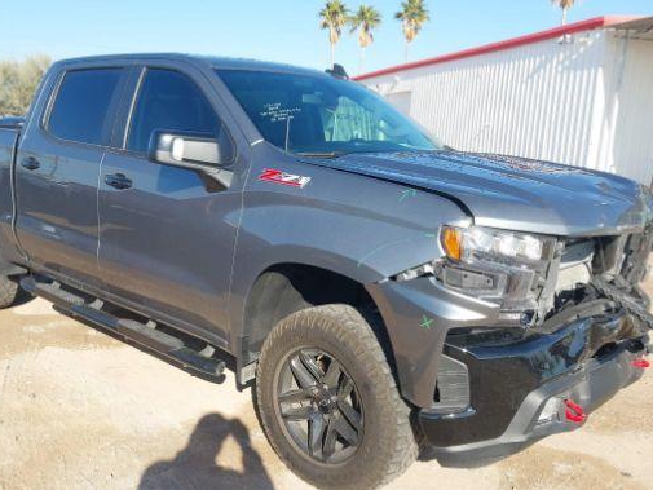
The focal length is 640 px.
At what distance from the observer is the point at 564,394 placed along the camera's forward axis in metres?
2.55

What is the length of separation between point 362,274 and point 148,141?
1744mm

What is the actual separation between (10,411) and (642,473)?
11.2ft

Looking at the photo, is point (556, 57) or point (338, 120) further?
point (556, 57)

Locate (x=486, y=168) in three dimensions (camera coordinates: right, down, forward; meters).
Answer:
(0.77, -0.37, 3.13)

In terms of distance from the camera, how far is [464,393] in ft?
8.23

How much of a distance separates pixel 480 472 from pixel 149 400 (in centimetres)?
195

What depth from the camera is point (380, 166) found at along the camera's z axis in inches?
117

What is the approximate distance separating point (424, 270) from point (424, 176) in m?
0.49

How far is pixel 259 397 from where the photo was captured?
10.4ft

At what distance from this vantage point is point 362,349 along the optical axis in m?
2.70

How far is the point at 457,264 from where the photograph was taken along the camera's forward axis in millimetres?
2452

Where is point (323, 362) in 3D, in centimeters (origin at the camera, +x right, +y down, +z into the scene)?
(-1, 57, 304)

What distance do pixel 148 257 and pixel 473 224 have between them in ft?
6.30

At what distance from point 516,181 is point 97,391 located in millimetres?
2753

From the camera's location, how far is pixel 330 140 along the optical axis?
11.5ft

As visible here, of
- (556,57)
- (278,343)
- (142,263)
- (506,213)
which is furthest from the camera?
(556,57)

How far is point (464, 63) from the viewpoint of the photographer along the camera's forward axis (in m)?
20.4

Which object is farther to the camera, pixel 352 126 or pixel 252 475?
pixel 352 126

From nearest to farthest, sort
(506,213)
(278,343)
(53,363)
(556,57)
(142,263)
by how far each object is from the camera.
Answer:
(506,213), (278,343), (142,263), (53,363), (556,57)

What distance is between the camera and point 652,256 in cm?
923

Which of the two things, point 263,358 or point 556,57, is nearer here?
point 263,358

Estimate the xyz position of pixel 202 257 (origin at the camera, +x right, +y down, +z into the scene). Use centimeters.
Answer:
(-64, 7, 324)
